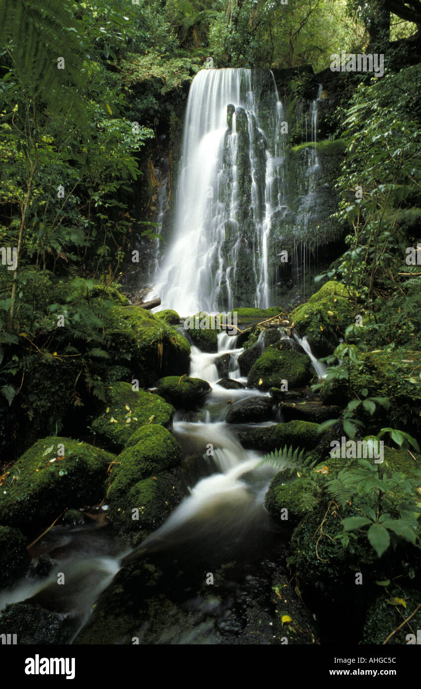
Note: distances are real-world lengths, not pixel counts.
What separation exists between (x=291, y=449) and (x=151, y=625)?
1.82 m

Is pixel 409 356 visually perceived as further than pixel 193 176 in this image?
No

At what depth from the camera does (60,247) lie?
15.7 ft

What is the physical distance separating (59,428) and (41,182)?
3.02m

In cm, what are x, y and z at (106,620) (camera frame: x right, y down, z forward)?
(-76, 201, 246)

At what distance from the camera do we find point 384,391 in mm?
3881

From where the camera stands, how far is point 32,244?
4465 millimetres

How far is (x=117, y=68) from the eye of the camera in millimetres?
14164

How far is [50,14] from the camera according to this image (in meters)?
1.47

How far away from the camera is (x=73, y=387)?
4.40 metres

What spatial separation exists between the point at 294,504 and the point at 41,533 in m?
2.48

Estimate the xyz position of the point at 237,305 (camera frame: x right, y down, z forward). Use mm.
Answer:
(983, -1443, 12523)

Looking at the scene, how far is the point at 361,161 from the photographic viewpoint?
26.5 ft

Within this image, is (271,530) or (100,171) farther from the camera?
(100,171)

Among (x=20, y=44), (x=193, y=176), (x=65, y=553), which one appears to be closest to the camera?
(x=20, y=44)

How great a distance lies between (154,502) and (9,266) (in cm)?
322

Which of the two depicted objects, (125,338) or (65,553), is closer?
(65,553)

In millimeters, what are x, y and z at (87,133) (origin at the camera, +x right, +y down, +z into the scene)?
(-760, -1301, 2084)

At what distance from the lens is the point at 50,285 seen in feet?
15.0

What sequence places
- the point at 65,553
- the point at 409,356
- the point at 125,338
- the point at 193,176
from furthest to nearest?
the point at 193,176 → the point at 125,338 → the point at 409,356 → the point at 65,553

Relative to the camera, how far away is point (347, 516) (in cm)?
243

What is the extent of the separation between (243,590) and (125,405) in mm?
2781

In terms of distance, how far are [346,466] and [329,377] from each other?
104 centimetres
